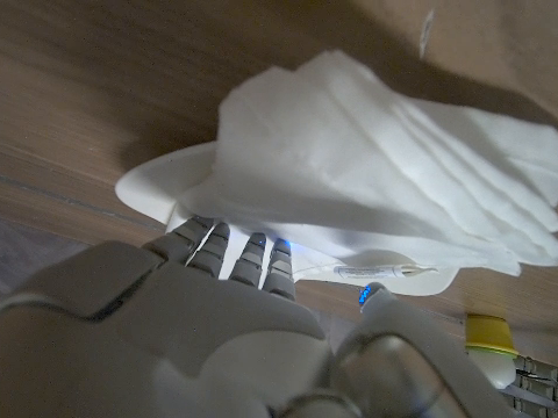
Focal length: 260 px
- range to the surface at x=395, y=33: 9cm
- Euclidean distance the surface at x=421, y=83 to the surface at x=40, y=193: 37cm
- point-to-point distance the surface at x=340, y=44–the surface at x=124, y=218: 29cm
